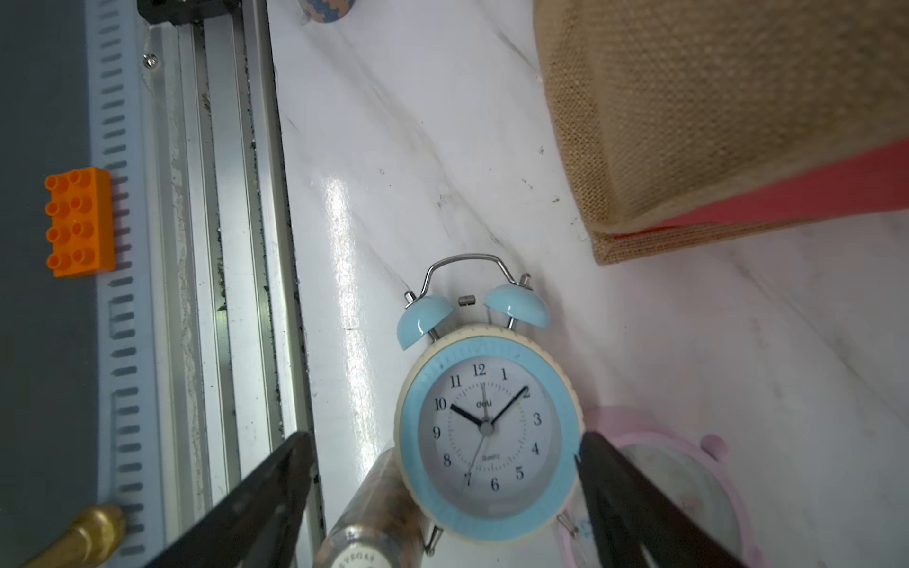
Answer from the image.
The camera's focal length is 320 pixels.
Is 10 cm more than the distance from the fingertips to the blue-and-cream alarm clock? Return JSON.
Answer: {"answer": true}
